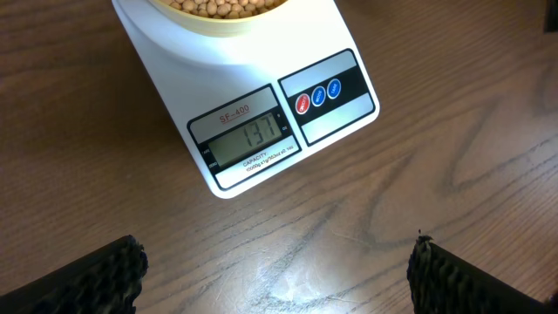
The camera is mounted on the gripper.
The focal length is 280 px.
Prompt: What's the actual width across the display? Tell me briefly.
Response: About 1.9 centimeters.

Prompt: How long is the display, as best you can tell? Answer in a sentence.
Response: I make the display about 5.1 centimeters.

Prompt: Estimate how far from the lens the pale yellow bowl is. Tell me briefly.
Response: Looks like 15.8 centimeters.

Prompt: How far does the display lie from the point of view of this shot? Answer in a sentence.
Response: That's 20.4 centimeters.

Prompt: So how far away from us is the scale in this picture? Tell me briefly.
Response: About 20.7 centimeters.

